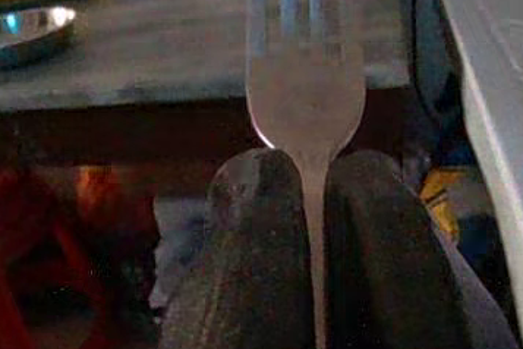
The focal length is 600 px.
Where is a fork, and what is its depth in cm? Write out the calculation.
Position in the image: (305, 82)
Endpoints: (257, 130), (355, 130)
Size in the image = 355 - 257 = 98 px
Physical size ≈ 1.9 cm
Depth = focal length · physical size / size in the image = 600 · 1.9 / 98 = 11.6 cm
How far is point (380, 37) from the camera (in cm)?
51.8
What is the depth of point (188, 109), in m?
0.51
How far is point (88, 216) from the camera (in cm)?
121.8
